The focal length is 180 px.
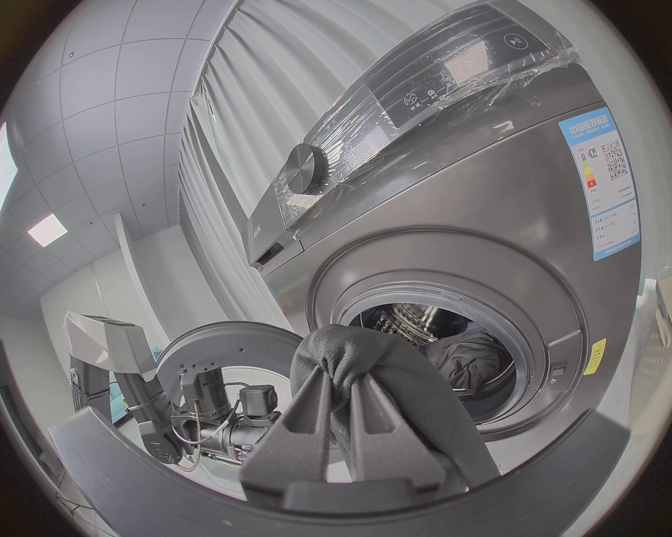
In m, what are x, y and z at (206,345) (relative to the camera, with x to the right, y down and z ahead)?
(-0.243, 0.145, 0.279)

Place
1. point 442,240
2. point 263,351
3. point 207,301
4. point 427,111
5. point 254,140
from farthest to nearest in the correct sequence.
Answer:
point 207,301
point 254,140
point 263,351
point 442,240
point 427,111

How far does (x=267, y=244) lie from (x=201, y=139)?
194.1 cm

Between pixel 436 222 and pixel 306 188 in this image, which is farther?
pixel 306 188

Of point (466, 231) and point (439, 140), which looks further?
point (466, 231)

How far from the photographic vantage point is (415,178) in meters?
0.139

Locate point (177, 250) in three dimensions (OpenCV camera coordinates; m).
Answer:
(-3.469, -0.374, 3.157)

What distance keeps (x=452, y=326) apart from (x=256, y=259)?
610 mm

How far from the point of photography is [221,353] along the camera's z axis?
0.943 ft

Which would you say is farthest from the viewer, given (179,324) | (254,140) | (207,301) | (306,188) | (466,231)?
(207,301)

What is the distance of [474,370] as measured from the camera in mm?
270

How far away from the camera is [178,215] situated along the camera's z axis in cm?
309.9

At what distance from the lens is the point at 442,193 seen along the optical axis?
0.430 feet

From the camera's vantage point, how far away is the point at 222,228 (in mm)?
1510

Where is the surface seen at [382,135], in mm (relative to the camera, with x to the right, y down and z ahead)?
(39, -113, 132)

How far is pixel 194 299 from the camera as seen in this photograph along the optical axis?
10.272ft

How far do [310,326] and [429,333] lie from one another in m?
0.444

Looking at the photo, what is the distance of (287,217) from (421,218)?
0.594ft

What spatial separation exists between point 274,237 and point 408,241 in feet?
0.694

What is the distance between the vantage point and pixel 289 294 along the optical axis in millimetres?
366

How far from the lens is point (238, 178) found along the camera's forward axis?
3.931 feet

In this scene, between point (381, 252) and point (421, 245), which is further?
point (381, 252)

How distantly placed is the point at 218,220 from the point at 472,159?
188.8 cm
